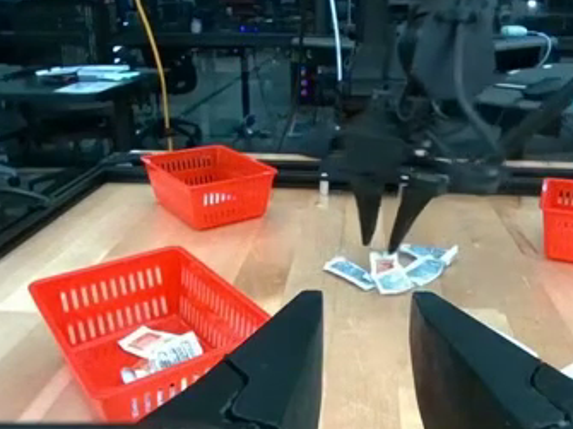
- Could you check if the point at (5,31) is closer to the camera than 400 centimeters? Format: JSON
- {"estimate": true}
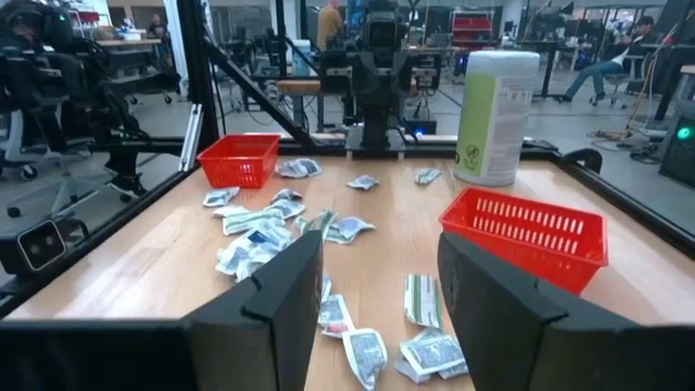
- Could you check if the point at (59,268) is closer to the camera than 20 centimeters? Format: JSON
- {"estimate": false}
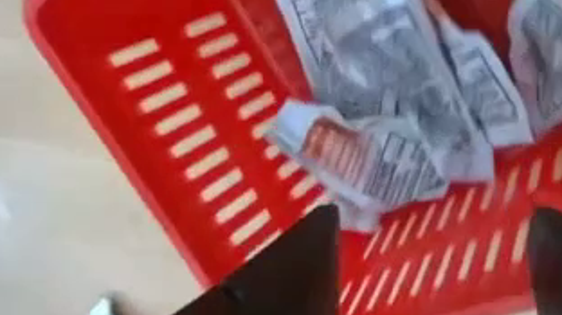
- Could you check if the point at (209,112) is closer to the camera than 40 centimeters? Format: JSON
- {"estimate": true}
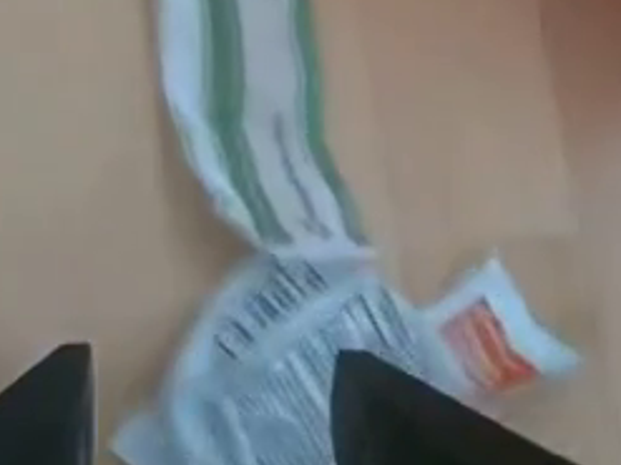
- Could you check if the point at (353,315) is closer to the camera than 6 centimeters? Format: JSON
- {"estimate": false}
